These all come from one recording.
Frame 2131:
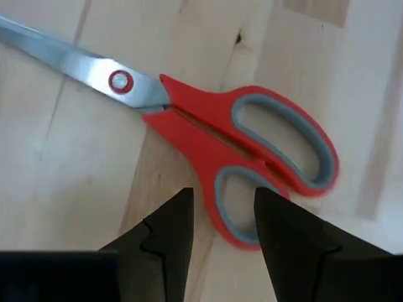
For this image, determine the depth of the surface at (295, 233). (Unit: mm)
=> The surface at (295, 233) sits about 70 mm away.
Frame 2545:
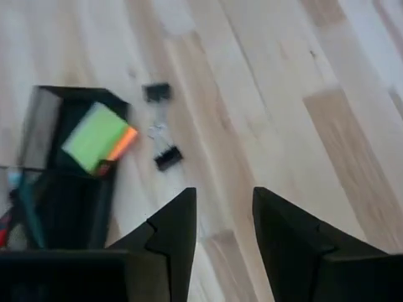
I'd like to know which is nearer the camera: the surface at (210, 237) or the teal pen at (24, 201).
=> The teal pen at (24, 201) is in front.
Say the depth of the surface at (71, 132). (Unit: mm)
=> It's 364 mm away.
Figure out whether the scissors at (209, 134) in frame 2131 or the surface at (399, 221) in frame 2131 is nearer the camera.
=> The scissors at (209, 134) in frame 2131 is the nearer one.
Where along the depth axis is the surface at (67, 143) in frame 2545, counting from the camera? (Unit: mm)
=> Close to 359 mm.
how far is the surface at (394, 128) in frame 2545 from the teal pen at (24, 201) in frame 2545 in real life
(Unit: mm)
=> That's roughly 401 mm.
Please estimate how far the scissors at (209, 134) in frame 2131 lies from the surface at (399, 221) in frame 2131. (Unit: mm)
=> About 123 mm, straight-line.
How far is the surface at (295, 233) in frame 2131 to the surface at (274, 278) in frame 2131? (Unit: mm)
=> Looks like 25 mm.
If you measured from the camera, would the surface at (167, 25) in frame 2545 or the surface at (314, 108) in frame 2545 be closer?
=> It looks like the surface at (314, 108) in frame 2545 is nearer.
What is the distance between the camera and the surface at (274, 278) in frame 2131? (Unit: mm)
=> Estimated at 86 mm.
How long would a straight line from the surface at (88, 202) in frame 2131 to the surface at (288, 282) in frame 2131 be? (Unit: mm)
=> They're about 95 mm apart.
